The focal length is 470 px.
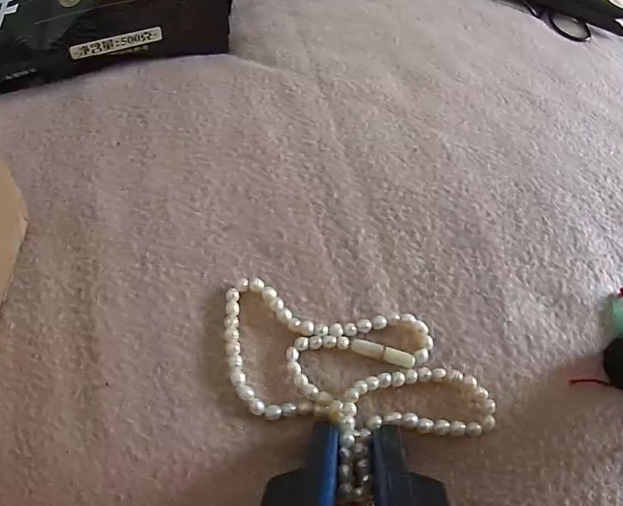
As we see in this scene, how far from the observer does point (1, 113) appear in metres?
0.194

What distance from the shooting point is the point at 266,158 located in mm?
175

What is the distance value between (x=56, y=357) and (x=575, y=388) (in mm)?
159

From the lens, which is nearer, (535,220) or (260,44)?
(535,220)

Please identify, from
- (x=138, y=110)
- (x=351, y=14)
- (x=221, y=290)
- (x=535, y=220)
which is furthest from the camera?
(x=351, y=14)

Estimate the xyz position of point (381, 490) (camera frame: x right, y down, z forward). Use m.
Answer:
(0.014, 0.049, 0.089)

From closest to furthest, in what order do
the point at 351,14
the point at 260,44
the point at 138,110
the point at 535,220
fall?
the point at 535,220 → the point at 138,110 → the point at 260,44 → the point at 351,14

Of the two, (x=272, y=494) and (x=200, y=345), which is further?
(x=200, y=345)

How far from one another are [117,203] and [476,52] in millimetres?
207

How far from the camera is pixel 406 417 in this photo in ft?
0.387

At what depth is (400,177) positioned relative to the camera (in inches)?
6.80

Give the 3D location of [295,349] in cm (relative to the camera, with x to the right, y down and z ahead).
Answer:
(-0.5, 2.7, 12.9)

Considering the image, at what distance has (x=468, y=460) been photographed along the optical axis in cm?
11.2

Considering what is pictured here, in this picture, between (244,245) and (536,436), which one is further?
(244,245)

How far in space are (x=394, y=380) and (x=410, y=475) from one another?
0.036 m

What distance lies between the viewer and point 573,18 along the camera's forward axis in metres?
0.311

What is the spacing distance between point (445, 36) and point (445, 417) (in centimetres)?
22.2

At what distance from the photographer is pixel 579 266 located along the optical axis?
15.5 centimetres

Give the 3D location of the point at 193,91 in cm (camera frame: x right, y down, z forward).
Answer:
(-5.3, -7.4, 20.0)

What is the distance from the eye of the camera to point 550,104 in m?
0.219

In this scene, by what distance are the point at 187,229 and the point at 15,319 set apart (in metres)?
0.065

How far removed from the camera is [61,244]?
0.484 feet

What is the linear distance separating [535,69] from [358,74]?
114 mm
